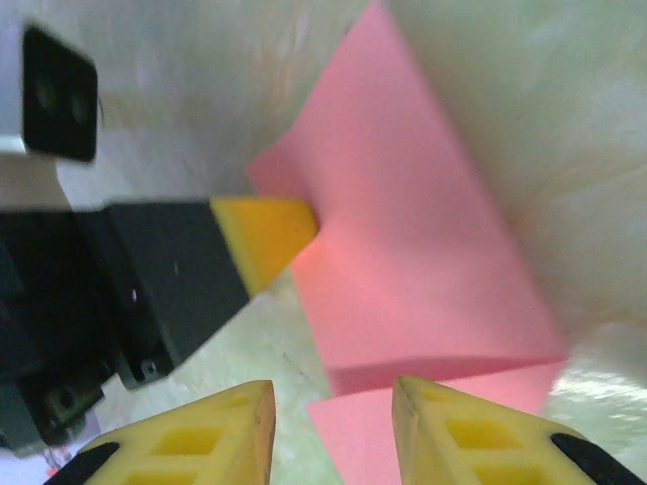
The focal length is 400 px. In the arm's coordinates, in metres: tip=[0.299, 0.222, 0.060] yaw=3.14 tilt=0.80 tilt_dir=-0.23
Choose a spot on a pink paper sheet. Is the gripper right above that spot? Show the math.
Pink paper sheet: at (414, 285)
Where the gripper would land: (440, 325)
Error right in the picture ≈ -0.009 m
Error up in the picture ≈ 0.011 m
Picture right, in the arm's axes = (cos(yaw), sin(yaw)) = (cos(3.14), sin(3.14)) = (-1.000, 0.002)
Picture up, in the arm's axes = (-sin(yaw), cos(yaw)) = (-0.002, -1.000)
Move = error right × picture right + error up × picture up = -0.009 × (-1.000, 0.002) + 0.011 × (-0.002, -1.000) = (0.009, -0.011) m
Target = tip + move = (0.299, 0.222) + (0.009, -0.011) = (0.308, 0.211) m
Distance to move = √(0.009² + (-0.011)²) = 0.014 m
Lined up (within 0.02 m)? 0.014 < 0.02, so yes
